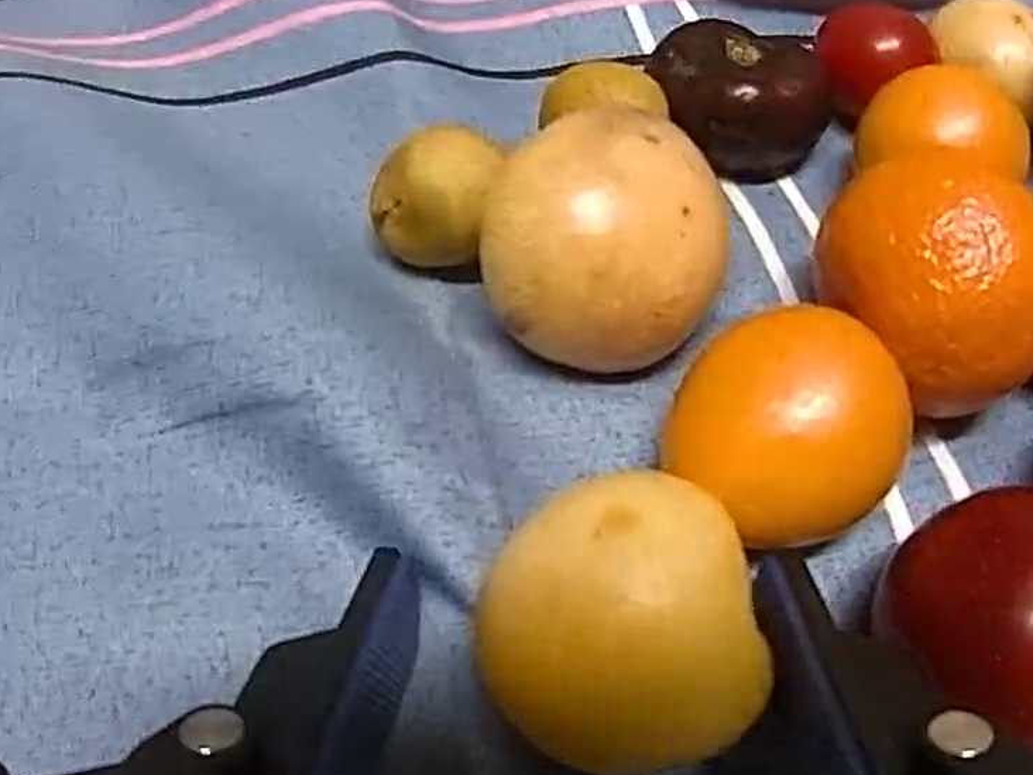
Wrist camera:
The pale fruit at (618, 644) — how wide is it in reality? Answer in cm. 3.4 centimeters
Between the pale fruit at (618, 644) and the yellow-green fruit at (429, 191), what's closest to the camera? the pale fruit
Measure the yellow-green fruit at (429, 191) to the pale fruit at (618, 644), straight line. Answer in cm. 8.5 centimeters
